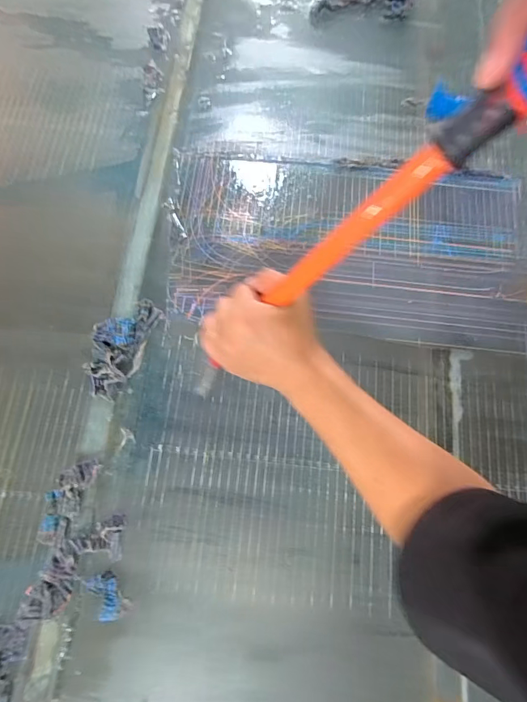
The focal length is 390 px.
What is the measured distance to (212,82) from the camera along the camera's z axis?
0.61 m

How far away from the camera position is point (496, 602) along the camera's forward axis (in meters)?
0.20

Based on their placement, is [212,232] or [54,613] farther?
[212,232]

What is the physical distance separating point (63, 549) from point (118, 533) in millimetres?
58

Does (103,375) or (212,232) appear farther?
(212,232)

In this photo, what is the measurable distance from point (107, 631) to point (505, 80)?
1.711 feet

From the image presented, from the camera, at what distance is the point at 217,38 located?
0.64 m

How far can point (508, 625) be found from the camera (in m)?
0.19

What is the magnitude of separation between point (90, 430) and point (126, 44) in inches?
23.87

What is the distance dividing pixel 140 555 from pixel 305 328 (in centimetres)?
29.0

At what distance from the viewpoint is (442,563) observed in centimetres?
22.9

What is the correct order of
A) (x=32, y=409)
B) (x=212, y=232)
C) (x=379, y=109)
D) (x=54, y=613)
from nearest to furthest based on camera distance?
(x=54, y=613) < (x=32, y=409) < (x=212, y=232) < (x=379, y=109)

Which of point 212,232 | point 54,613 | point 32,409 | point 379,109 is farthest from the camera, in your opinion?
point 379,109

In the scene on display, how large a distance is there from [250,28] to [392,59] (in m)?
0.23

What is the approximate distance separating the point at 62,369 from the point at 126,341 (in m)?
0.08

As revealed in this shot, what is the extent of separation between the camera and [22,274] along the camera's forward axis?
0.49m

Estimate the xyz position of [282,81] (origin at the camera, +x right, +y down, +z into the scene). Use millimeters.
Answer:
(27, -402, 615)

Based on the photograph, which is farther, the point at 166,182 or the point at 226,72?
the point at 226,72

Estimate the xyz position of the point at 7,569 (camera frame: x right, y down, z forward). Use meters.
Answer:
(-0.267, 0.229, 0.391)

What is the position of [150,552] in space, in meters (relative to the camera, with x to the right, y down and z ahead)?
(-0.119, 0.213, 0.399)

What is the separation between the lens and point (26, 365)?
0.46m

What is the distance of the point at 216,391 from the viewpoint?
1.498ft

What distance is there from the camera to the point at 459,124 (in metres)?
0.22
